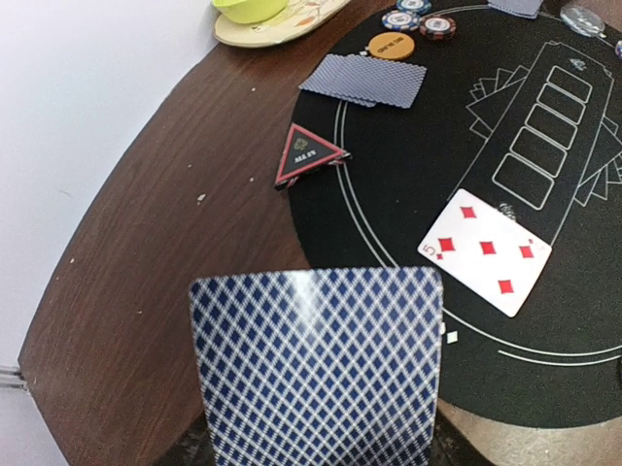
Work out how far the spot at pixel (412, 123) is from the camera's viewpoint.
about 26.3 cm
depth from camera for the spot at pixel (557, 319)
about 18.3 cm
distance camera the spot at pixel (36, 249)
about 31.6 cm
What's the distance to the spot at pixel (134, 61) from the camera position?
about 32.4 cm
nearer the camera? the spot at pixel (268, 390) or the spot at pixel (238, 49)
the spot at pixel (268, 390)
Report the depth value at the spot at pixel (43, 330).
about 31.7 cm
